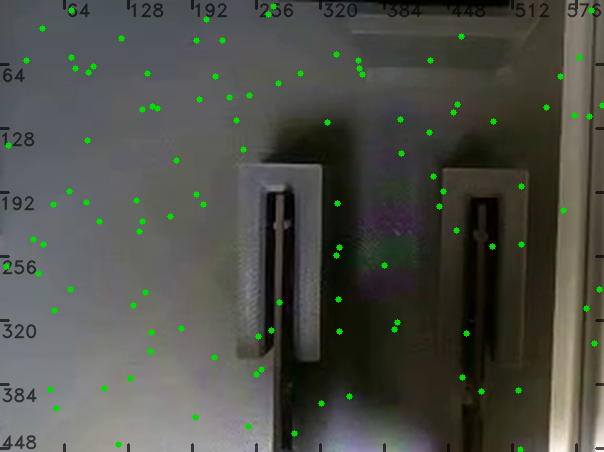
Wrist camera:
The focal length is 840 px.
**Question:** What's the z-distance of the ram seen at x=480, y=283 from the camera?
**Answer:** 143 mm.

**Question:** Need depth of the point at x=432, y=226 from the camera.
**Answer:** 166 mm.

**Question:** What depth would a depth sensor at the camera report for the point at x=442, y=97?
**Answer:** 164 mm.

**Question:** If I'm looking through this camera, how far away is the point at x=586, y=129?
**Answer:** 164 mm.

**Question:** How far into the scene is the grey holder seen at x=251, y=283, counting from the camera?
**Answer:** 148 mm.

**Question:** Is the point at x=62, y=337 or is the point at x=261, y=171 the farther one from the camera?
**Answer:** The point at x=62, y=337.

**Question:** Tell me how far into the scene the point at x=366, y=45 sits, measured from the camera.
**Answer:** 158 mm.

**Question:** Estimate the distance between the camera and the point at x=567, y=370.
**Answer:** 167 mm.

